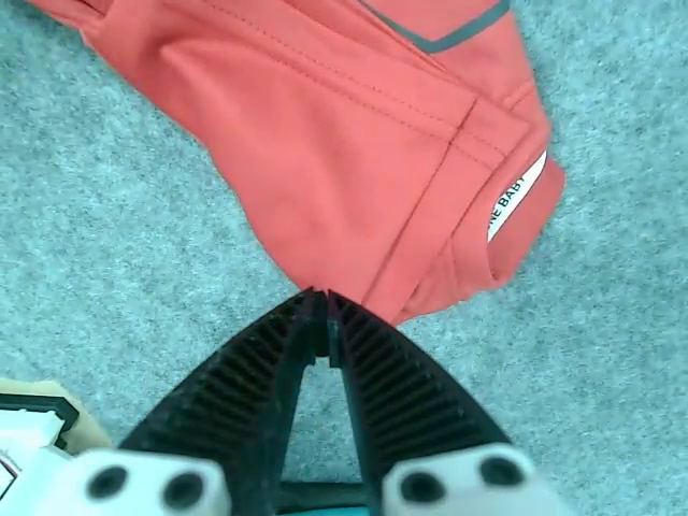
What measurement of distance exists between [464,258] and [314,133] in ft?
0.25

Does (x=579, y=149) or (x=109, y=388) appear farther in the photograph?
(x=109, y=388)

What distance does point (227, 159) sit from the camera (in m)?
0.19

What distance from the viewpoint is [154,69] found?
17.4 cm

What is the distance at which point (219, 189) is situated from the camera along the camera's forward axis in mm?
201

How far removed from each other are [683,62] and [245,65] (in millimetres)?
155

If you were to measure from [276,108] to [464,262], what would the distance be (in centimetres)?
9.5

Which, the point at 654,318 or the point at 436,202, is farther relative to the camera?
the point at 654,318

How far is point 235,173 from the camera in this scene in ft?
0.62

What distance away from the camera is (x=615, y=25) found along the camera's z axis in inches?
6.59

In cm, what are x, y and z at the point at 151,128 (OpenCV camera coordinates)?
(-7.3, -4.8, 19.1)

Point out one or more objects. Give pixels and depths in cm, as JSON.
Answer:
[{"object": "white label", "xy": [515, 195], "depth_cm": 18.8}, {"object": "red shirt", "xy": [355, 141], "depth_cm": 18.2}]

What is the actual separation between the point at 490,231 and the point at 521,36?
0.07m

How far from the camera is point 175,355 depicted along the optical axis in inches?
9.56

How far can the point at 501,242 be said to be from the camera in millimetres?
195

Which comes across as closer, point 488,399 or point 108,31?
point 108,31

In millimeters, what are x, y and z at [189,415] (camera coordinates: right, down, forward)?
(-27, 30, 90)

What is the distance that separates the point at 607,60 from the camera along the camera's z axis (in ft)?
0.57
